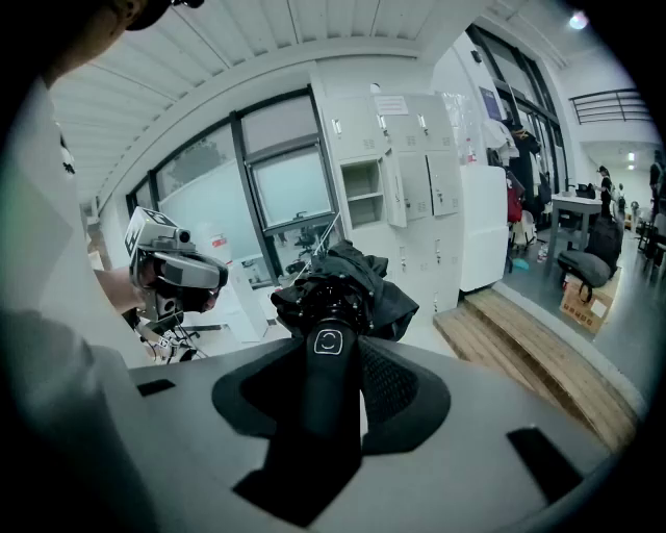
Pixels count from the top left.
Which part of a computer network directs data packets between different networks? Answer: A router
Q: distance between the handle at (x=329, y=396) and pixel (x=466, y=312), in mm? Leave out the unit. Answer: 1612
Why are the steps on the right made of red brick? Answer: They aren't red brick; the steps look like light brown wood.
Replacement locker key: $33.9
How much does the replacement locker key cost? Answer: $33.9
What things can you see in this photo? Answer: There are white lockers, large dark-framed windows, brown steps, a cardboard box, hanging clothes, a table, and a person's arm with a handheld device.
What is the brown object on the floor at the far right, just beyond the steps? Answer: A cardboard box
